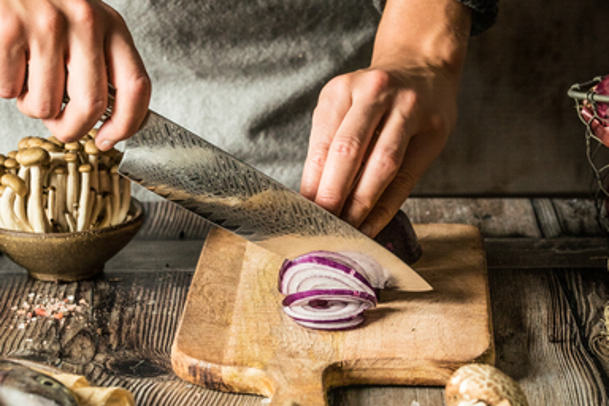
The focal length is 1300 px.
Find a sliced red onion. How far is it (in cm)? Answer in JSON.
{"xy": [329, 289], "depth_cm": 77.8}
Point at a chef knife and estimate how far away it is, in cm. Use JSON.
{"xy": [216, 181], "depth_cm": 79.4}
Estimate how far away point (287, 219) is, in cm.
79.7
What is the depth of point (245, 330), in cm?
77.8
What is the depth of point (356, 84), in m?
0.799
